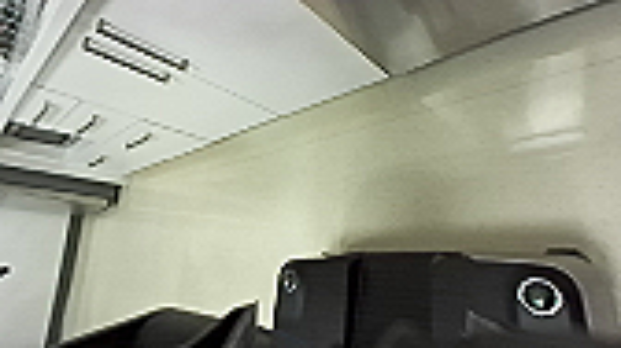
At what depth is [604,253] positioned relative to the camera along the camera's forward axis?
69.1cm

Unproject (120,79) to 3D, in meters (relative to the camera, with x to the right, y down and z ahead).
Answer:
(-0.589, -0.294, 1.037)

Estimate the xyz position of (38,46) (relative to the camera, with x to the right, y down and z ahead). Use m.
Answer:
(-0.688, -0.325, 0.847)

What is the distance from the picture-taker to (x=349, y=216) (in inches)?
44.03

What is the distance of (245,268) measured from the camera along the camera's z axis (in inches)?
55.48

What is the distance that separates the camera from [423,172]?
0.981m

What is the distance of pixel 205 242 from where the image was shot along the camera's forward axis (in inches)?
64.89

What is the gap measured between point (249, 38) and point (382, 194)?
1.949ft

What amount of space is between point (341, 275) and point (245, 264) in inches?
28.95

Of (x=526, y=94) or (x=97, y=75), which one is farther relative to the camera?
(x=97, y=75)

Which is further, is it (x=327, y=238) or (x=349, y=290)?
(x=327, y=238)

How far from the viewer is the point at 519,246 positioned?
792 mm

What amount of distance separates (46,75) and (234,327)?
123.9 centimetres

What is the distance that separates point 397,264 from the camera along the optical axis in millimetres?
750

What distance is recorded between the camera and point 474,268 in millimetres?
592

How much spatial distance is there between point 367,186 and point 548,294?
2.059 ft

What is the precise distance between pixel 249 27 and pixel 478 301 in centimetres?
75.8

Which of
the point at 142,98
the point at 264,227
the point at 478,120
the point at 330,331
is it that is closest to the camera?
the point at 330,331

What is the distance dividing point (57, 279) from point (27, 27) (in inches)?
91.40

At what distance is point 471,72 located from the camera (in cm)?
94.0

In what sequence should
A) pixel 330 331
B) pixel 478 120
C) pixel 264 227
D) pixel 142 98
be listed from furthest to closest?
pixel 264 227, pixel 142 98, pixel 478 120, pixel 330 331

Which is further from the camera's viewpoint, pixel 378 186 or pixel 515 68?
pixel 378 186

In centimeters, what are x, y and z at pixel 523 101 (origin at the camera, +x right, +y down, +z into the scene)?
(53.8, -18.3, 84.4)
